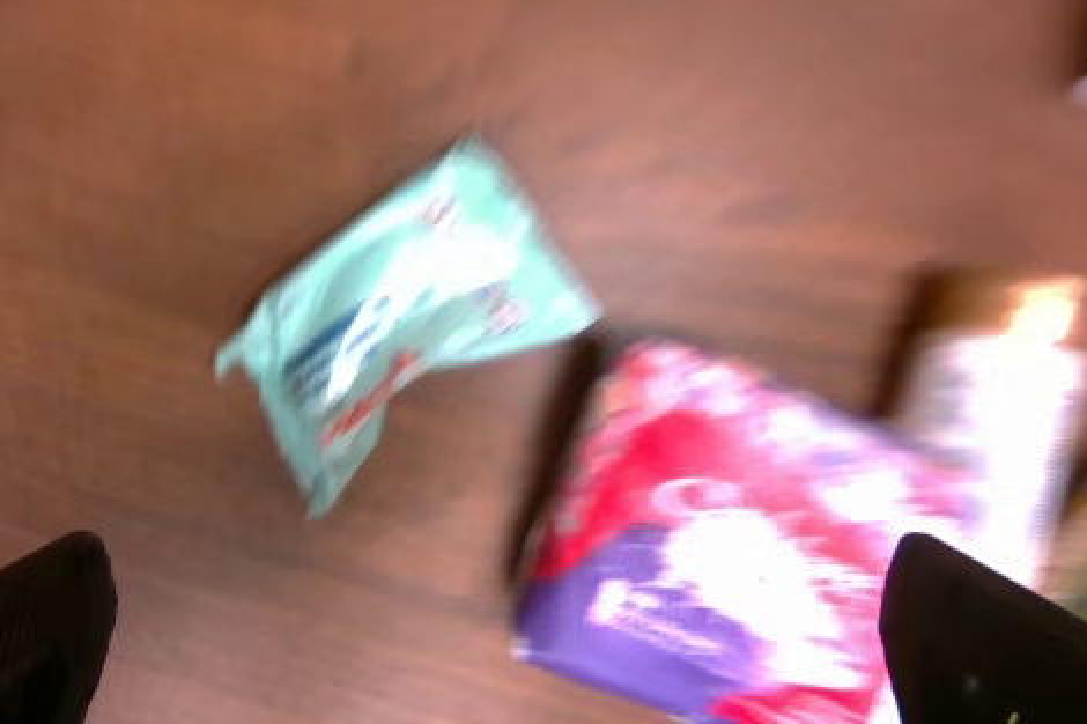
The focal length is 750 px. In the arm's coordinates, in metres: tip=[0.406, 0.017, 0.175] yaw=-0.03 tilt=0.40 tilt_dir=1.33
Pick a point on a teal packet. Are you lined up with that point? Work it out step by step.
Teal packet: at (438, 287)
Going straight down, the gripper lands at: (435, 368)
Error right in the image ~ 0.000 m
Error up in the image ~ 0.031 m
Image right, in the arm's axes = (cos(yaw), sin(yaw)) = (cos(-0.03), sin(-0.03)) = (1.000, -0.030)
Image up, in the arm's axes = (-sin(yaw), cos(yaw)) = (0.030, 1.000)
Move = error right * image right + error up * image up = 0.000 * (1.000, -0.030) + 0.031 * (0.030, 1.000) = (0.001, 0.031) m
Goal = tip + move = (0.406, 0.017) + (0.001, 0.031) = (0.407, 0.048) m
Distance to move = sqrt(0.001**2 + 0.031**2) = 0.031 m
Lined up (within 0.02 m)? 0.031 >= 0.02, so no
